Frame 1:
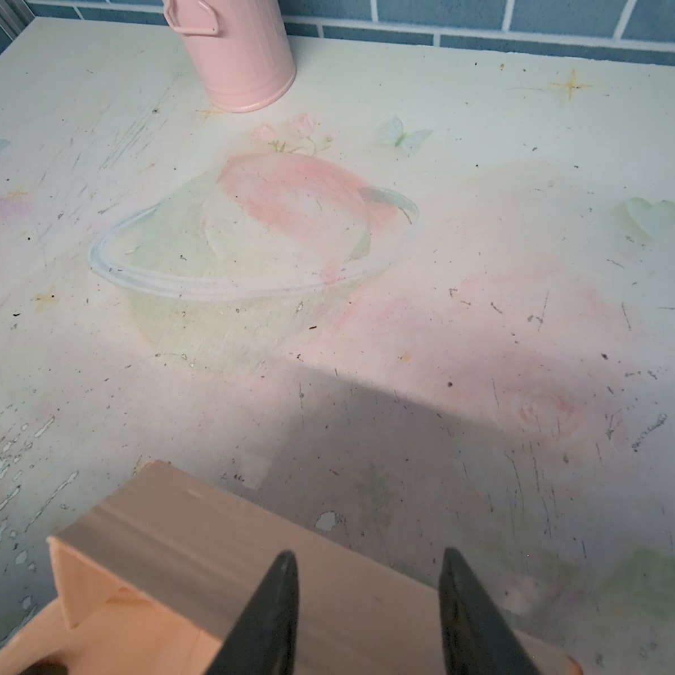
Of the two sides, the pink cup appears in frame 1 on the left.
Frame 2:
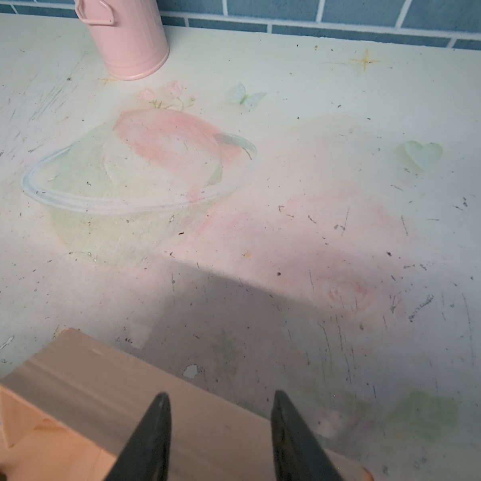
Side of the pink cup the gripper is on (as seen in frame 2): right
